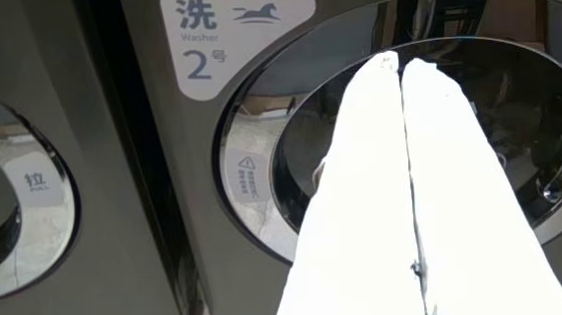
Prompt: what is distance of the spot at [241, 103] to the camera
Response: 29.0 inches

Prompt: Could you figure out which of the spot at [273, 214] and the spot at [194, 312] is farther away?
Response: The spot at [194, 312]

Prompt: Is the spot at [453, 39] less than 10 inches out from the lens?
Response: No

Prompt: How far does the spot at [319, 90] lie from the point of view of this shot?
Response: 28.6 inches

Prompt: Quick one: depth of the spot at [532, 149]?
Response: 32.2 inches

Prompt: What is the depth value of the spot at [5, 105]?
Response: 29.4 inches

Prompt: How far are the spot at [273, 214] and the spot at [453, 39] from each other?
Response: 13.7 inches

Prompt: What is the direct line distance between the spot at [532, 149] and the spot at [241, 103]?
Response: 14.9 inches

